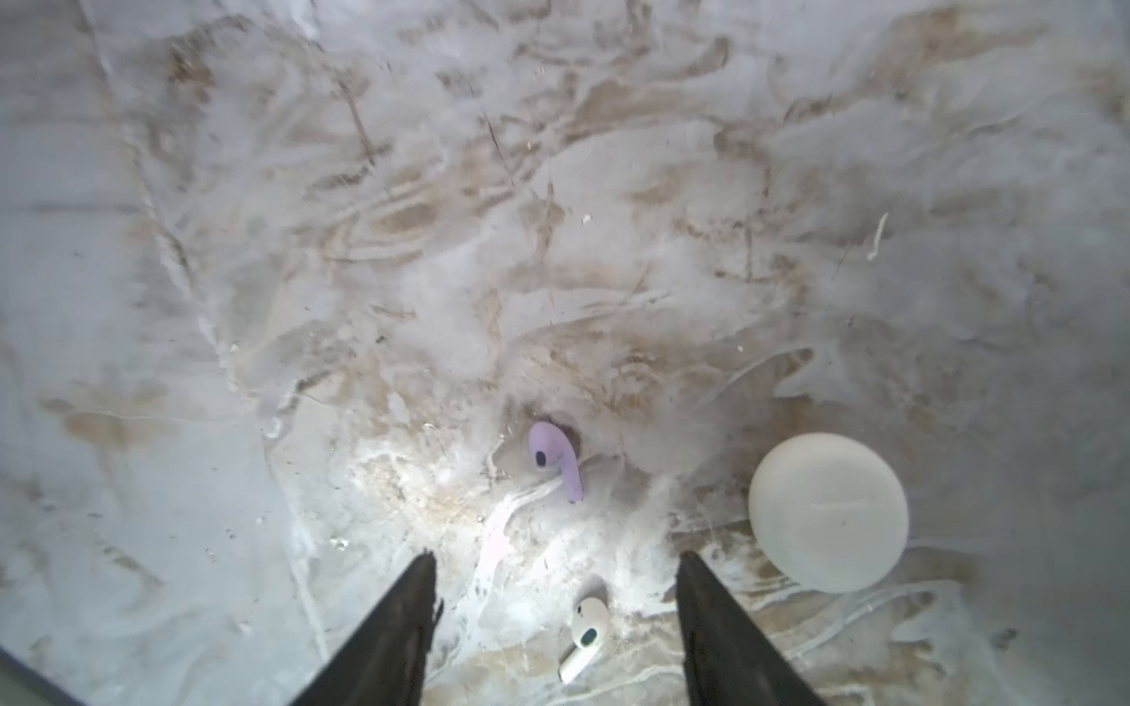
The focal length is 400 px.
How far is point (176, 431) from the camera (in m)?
0.167
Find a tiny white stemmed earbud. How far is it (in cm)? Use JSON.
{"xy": [584, 636], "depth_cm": 13.9}
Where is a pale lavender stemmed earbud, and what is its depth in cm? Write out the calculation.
Pixel: (554, 458)
Edges: (536, 422), (580, 501)
Size in pixels = sqrt((580 - 536)^2 + (501 - 422)^2) = 90 px
Physical size: about 3.4 cm
Depth = focal length * physical size / size in pixels = 400 * 3.4 / 90 = 15.1 cm
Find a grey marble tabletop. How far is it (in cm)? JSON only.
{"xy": [245, 306], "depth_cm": 16.6}
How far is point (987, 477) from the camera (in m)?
0.145
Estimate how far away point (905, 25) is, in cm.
15.1
